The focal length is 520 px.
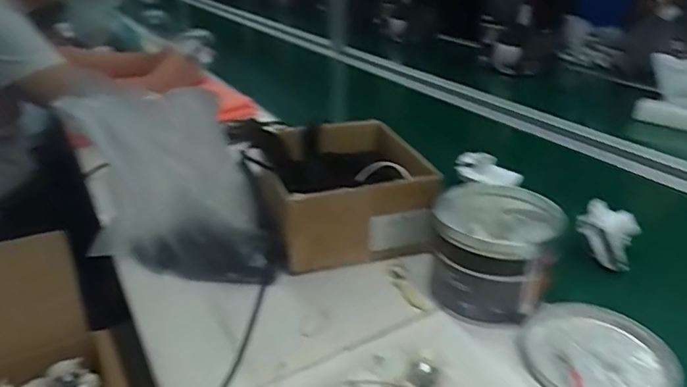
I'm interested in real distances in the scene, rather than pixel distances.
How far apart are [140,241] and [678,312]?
0.826m

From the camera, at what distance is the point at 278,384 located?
461 millimetres

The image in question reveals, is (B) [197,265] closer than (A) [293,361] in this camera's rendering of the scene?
No

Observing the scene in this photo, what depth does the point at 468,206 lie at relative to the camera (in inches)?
23.05

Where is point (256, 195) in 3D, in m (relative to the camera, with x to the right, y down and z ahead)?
(-0.107, 0.003, 0.638)

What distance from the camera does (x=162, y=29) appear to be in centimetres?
219.0

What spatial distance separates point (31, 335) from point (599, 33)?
63.64 inches

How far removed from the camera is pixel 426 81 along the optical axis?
154.5cm

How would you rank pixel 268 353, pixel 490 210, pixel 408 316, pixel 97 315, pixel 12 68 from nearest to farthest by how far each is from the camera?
pixel 268 353, pixel 408 316, pixel 490 210, pixel 97 315, pixel 12 68

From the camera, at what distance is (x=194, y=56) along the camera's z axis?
129.0 cm

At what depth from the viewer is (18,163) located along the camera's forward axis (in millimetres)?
966

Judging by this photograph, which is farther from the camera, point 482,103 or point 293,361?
point 482,103

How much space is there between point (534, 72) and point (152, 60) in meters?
0.967

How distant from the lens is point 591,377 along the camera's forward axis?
0.451 metres

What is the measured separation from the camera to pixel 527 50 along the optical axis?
4.445 feet

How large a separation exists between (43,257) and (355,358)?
388 millimetres

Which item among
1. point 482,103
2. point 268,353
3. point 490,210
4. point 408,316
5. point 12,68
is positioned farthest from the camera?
point 482,103

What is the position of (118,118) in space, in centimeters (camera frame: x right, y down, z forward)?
(-26.1, -8.8, 59.8)

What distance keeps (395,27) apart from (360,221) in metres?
1.400

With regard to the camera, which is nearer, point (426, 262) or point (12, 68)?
point (426, 262)

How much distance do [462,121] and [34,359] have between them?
124.5cm

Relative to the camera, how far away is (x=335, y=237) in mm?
595

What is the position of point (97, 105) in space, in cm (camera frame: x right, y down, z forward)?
(-27.9, -9.9, 58.3)
